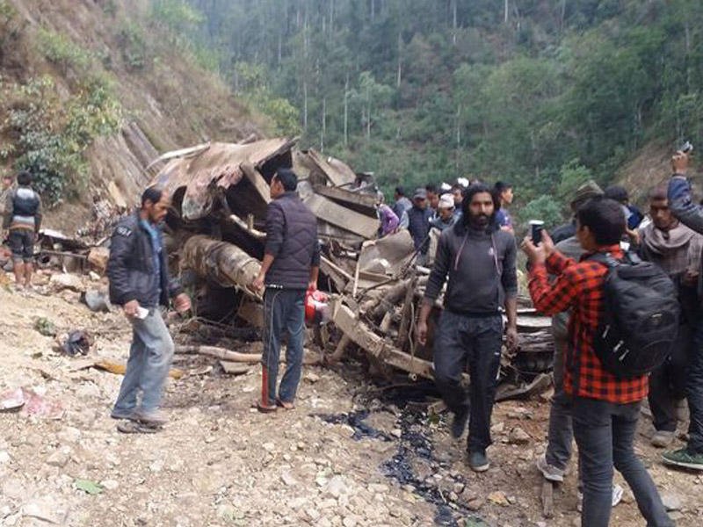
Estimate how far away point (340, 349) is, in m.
5.32
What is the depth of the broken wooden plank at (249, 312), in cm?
658.8
